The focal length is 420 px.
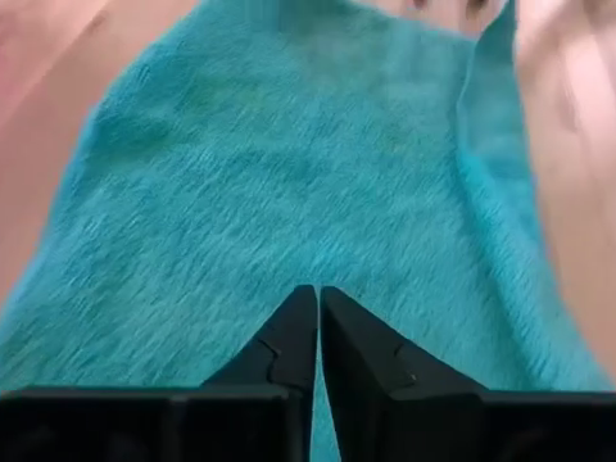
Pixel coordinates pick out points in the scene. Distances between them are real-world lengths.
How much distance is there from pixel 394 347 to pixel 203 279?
0.360ft

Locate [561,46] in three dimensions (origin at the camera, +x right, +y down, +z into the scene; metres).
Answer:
(0.208, -0.152, 0.351)

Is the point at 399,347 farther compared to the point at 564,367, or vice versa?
the point at 564,367

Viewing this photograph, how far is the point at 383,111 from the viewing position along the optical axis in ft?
0.805

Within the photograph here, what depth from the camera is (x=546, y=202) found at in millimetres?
245

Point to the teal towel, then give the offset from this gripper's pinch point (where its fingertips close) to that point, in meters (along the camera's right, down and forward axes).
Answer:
[297, 193], offset (-0.010, -0.038, 0.089)

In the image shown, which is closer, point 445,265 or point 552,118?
point 445,265

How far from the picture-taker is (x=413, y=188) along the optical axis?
219 mm

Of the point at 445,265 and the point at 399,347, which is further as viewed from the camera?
the point at 445,265

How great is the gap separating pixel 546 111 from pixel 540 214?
0.326ft

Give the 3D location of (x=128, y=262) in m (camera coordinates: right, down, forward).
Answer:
(-0.071, 0.012, 0.160)

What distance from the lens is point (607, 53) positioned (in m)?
0.367

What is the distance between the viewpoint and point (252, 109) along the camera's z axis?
21.9 cm

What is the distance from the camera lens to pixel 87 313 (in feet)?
0.479

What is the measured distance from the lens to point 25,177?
6.53 inches

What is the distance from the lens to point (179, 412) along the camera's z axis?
3.3 centimetres

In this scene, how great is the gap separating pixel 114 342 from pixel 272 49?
0.186 meters

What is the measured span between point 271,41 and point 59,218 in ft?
0.526
